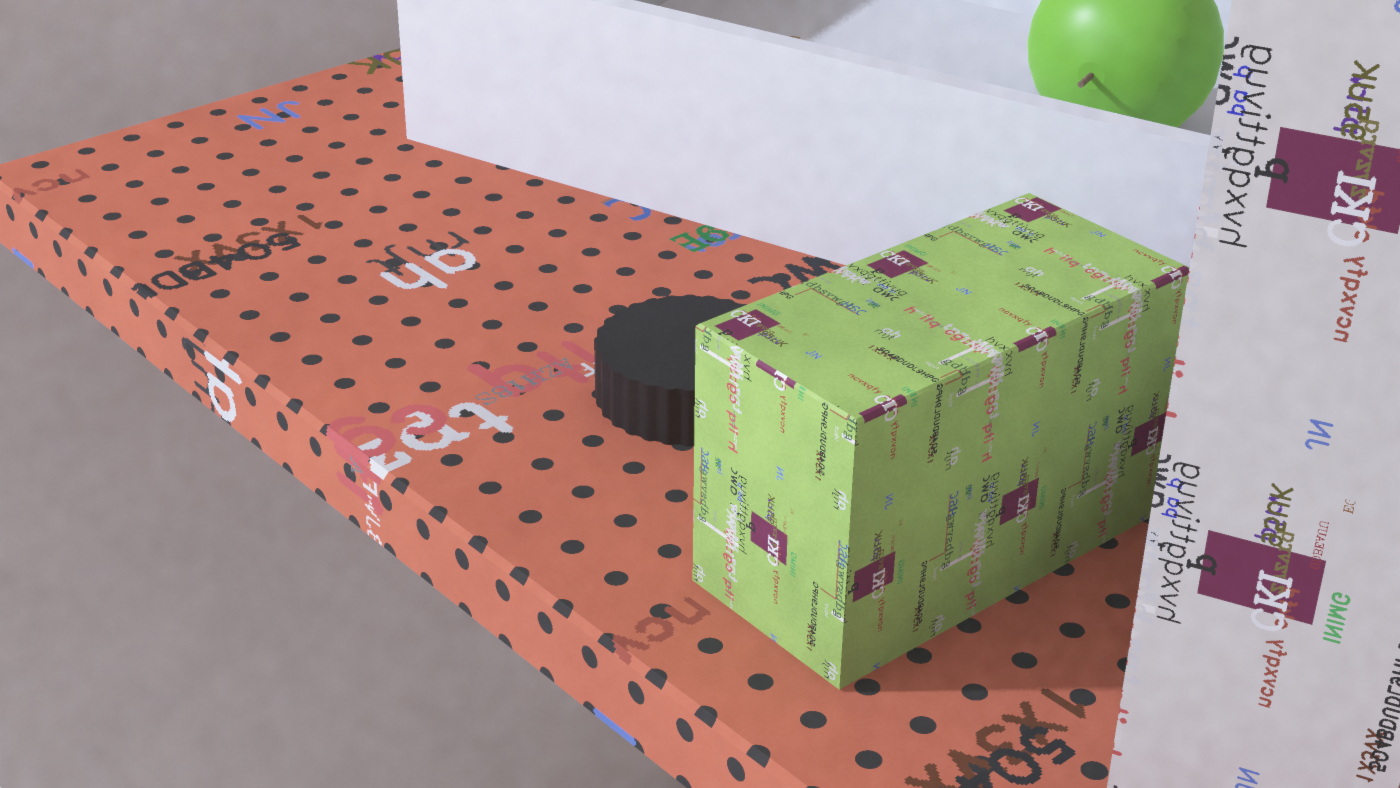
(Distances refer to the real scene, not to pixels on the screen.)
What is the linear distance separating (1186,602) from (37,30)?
2.063 ft

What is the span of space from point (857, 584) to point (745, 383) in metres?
0.056

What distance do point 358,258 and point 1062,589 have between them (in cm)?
28.6

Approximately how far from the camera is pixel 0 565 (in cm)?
96.4

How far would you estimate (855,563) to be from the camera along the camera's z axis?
483 mm

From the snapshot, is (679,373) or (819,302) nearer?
(819,302)

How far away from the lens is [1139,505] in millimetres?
560

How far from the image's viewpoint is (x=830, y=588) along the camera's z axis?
0.490m

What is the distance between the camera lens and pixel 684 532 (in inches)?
22.03

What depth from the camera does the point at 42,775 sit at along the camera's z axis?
3.391 feet

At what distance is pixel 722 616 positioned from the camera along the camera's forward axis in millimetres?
527

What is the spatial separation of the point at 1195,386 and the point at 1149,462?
0.169 metres

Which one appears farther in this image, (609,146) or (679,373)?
(609,146)

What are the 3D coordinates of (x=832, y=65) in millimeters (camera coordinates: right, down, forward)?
(44, -109, 663)

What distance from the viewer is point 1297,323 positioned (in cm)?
37.3

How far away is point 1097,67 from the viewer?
73.9cm

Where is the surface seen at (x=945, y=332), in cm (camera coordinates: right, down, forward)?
(6.1, -1.5, 49.5)

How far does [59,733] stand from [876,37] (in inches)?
21.60

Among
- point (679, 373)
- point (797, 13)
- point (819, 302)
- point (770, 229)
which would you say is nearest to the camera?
point (819, 302)

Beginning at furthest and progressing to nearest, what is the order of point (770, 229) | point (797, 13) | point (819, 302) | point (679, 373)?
point (797, 13), point (770, 229), point (679, 373), point (819, 302)

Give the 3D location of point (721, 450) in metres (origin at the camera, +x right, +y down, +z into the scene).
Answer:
(0.005, 0.014, 0.507)

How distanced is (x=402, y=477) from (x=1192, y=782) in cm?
25.1

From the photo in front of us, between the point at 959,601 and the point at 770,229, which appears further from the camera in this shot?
the point at 770,229
